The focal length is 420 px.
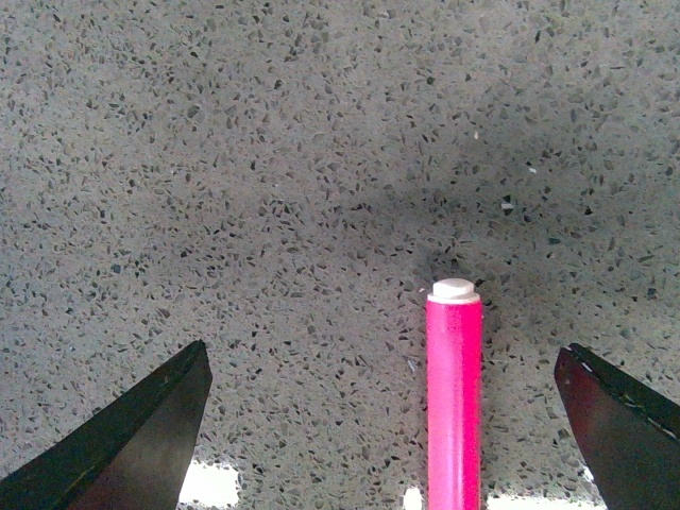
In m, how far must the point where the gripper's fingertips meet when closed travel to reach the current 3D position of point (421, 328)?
0.04

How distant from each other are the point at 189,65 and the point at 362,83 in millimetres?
60

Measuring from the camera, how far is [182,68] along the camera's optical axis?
0.14m

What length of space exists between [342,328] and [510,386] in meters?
0.05

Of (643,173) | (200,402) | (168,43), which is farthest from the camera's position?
(168,43)

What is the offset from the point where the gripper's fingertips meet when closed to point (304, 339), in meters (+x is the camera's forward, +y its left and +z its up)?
(0.039, 0.020, -0.004)

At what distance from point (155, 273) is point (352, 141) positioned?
8.2 cm

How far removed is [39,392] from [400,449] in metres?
0.14

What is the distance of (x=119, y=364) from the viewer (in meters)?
0.15

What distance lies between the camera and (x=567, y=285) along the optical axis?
0.405 feet

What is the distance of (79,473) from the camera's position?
61mm

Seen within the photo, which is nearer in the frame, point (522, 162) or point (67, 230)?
point (522, 162)

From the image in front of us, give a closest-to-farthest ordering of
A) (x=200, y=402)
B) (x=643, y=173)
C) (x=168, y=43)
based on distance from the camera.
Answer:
(x=200, y=402) → (x=643, y=173) → (x=168, y=43)

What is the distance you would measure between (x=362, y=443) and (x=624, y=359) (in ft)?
0.27

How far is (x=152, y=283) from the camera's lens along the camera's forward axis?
0.15m

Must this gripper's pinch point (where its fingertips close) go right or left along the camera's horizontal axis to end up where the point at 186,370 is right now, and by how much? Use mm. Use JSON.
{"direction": "left", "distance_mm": 40}

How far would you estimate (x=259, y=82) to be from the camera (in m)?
0.14

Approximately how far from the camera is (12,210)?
0.16 meters

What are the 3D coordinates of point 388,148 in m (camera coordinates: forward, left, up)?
(0.131, -0.015, 0.035)

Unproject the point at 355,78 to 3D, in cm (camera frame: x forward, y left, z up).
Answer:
(13.1, -0.5, 5.7)

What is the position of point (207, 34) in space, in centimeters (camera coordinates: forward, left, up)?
(14.0, 4.4, 7.5)

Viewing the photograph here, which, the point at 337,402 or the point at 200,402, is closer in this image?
the point at 200,402

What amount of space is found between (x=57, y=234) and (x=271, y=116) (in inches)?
3.59

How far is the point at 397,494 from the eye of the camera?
5.39 inches

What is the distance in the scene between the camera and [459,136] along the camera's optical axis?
127mm

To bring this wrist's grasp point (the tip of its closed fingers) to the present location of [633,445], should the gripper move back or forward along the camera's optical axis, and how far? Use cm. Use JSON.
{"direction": "back", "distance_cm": 2.5}
